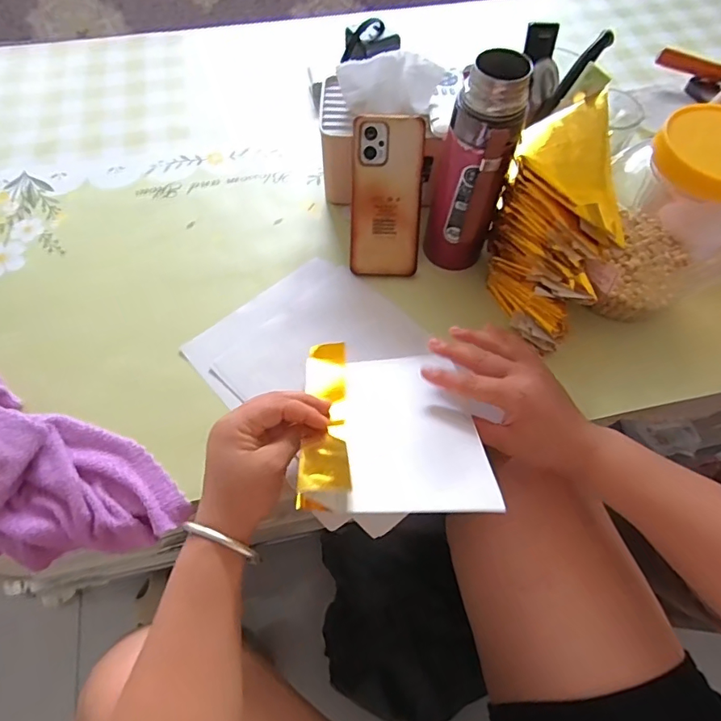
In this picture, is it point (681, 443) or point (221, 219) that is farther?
point (681, 443)

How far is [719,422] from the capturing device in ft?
2.64

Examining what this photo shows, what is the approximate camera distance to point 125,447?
1.445 feet

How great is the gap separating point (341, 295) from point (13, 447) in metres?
0.34

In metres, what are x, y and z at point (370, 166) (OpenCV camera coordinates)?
(0.010, -0.209, 0.515)

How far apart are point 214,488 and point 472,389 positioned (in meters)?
0.22

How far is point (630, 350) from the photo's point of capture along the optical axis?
557mm

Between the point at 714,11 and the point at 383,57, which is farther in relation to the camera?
the point at 714,11

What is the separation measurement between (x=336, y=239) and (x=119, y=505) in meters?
0.36

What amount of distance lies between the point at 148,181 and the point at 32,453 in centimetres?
37.1

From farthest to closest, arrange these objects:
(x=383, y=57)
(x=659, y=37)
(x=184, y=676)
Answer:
(x=659, y=37), (x=383, y=57), (x=184, y=676)

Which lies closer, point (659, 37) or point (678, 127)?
point (678, 127)

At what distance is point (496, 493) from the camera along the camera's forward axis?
352mm

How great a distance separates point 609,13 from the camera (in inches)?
31.42

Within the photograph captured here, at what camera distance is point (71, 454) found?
0.43m

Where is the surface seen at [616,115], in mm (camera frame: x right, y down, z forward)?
(312, -300, 587)

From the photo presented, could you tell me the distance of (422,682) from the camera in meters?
0.65

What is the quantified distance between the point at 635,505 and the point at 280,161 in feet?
1.85

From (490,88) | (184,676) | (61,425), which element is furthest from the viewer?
(61,425)

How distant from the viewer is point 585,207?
0.38 metres

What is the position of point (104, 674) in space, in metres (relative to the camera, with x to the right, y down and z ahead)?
(-0.196, 0.240, 0.365)

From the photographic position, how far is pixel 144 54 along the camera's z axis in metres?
0.75

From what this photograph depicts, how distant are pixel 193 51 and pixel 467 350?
2.273ft
